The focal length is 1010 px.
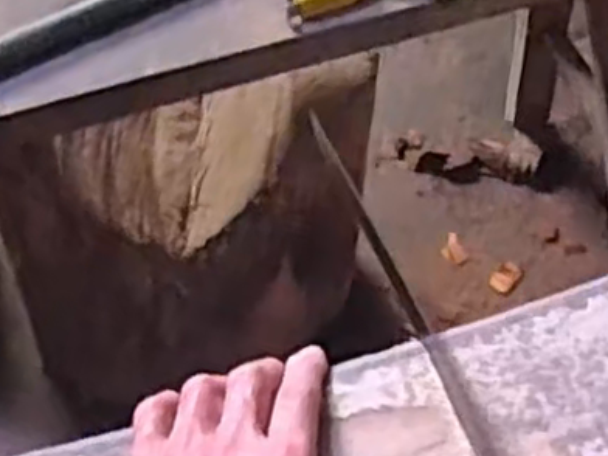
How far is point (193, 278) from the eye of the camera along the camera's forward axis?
91.5cm

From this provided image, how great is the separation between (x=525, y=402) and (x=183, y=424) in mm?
166

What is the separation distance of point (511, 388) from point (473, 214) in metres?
0.725

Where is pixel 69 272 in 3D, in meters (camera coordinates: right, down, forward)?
(-0.211, 0.039, 0.918)

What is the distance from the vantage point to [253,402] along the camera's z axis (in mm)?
486

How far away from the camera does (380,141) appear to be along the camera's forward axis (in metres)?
1.321

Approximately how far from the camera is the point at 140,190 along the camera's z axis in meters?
0.883

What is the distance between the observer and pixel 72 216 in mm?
836

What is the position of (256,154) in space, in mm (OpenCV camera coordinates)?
(-40, -64, 867)

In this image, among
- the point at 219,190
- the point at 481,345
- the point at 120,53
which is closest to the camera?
the point at 481,345

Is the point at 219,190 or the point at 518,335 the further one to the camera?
the point at 219,190

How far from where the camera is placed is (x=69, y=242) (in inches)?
34.27

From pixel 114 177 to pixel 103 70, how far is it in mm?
155

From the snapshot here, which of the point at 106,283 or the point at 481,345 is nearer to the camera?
the point at 481,345

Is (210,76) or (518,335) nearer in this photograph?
(518,335)

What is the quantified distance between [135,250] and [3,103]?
0.217 metres

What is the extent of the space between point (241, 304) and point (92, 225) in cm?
19.0

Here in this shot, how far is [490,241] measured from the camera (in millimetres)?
1180

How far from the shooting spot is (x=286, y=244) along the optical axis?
0.910m

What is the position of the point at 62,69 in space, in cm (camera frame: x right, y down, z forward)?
(-17.2, -11.4, 72.2)

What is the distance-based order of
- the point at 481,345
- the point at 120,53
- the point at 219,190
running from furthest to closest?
1. the point at 219,190
2. the point at 120,53
3. the point at 481,345

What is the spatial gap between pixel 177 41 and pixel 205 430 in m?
0.341

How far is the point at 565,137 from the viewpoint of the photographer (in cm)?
129.2
